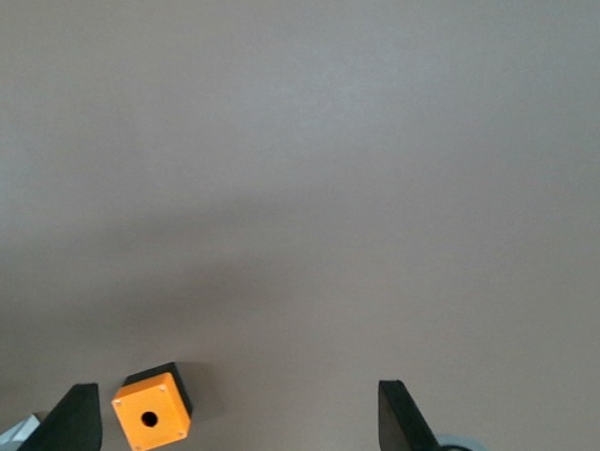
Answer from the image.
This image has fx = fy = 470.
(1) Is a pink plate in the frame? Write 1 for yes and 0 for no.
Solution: 0
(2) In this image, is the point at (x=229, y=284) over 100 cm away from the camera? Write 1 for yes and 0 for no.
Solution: 0
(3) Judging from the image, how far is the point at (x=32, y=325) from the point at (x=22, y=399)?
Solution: 10.7 cm
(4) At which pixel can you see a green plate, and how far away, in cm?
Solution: not visible
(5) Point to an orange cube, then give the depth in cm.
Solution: (x=152, y=412), 58.9 cm
